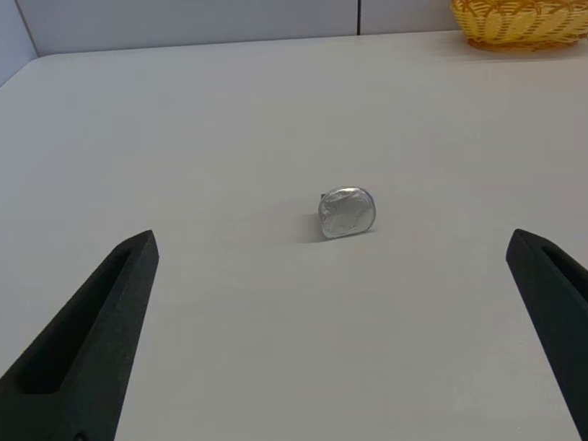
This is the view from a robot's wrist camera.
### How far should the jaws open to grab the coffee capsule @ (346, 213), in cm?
Around 3.5 cm across.

